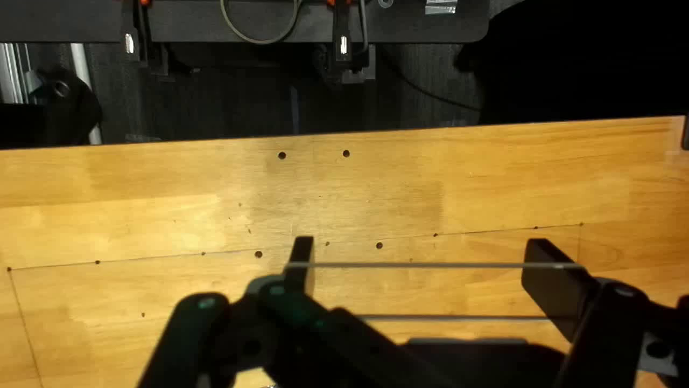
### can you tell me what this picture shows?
it's a view down onto a mostly bare wooden tabletop with some small holes and thin lines on it, with black gripper parts along the bottom and a dark rail with cables beyond the far edge.

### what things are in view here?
wooden tabletop, black gripper, dark rail, cables, dark floor

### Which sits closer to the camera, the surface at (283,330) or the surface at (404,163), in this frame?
Pretty sure it's the surface at (283,330).

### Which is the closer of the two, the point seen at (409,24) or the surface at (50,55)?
The point seen at (409,24) sits closer.

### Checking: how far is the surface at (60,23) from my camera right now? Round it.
About 0.43 meters from the camera.

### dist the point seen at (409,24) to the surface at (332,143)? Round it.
Best guess: 0.17 meters.

